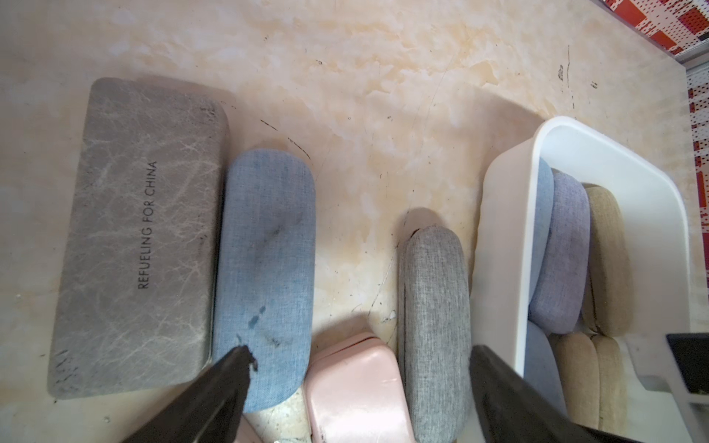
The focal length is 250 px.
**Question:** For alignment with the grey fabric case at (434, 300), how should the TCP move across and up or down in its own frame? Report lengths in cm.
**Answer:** right: 6.1 centimetres / down: 5.2 centimetres

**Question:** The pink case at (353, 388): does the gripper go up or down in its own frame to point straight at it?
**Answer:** down

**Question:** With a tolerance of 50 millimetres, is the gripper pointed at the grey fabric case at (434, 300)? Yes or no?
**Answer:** no

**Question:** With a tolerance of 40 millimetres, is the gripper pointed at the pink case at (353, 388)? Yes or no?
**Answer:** no

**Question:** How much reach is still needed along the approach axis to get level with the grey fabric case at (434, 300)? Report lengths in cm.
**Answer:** approx. 8.3 centimetres

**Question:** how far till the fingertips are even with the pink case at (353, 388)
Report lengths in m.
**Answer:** approx. 0.042 metres

